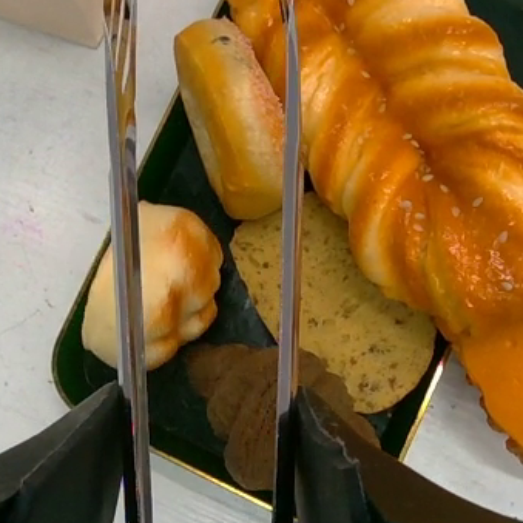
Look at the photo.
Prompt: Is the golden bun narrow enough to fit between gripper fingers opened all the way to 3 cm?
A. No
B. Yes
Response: A. No

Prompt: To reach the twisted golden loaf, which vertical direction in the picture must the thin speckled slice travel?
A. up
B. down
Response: A. up

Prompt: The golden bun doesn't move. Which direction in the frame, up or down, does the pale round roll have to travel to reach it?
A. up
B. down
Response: A. up

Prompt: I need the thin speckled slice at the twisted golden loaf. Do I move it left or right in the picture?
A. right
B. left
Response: A. right

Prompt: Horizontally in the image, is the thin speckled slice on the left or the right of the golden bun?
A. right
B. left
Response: A. right

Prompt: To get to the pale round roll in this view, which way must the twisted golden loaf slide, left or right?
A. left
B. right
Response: A. left

